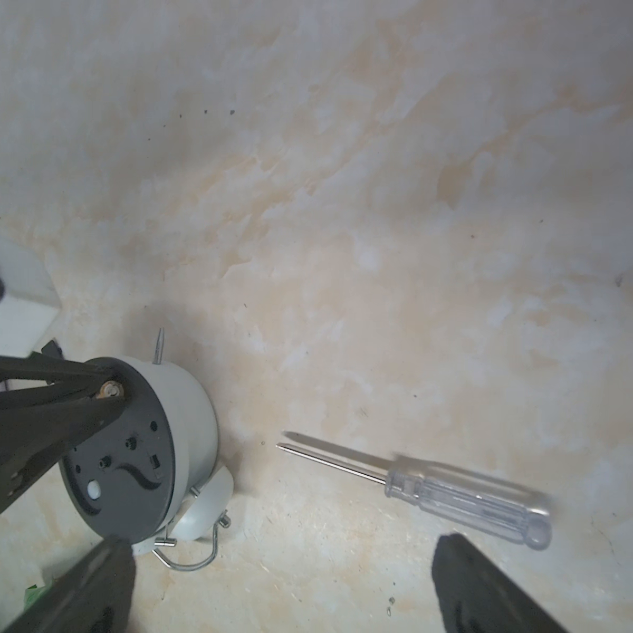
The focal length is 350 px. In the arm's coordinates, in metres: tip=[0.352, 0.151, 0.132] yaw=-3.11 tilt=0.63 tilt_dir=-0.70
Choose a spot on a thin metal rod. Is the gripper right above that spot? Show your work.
Thin metal rod: at (294, 449)
Spot straight below the gripper: (394, 419)
Gap right in the picture ≈ -0.061 m
Gap up in the picture ≈ -0.026 m
Picture right, in the arm's axes = (cos(yaw), sin(yaw)) = (cos(-3.11), sin(-3.11)) = (-1.000, -0.032)
Picture up, in the arm's axes = (-sin(yaw), cos(yaw)) = (0.032, -1.000)
Move = gap right * picture right + gap up * picture up = -0.061 * (-1.000, -0.032) + (-0.026) * (0.032, -1.000) = (0.060, 0.028) m
Goal = tip + move = (0.352, 0.151) + (0.060, 0.028) = (0.412, 0.179) m
Length of the move = sqrt(0.060^2 + 0.028^2) = 0.066 m
Lined up (within 0.02 m)? 0.066 >= 0.02, so no
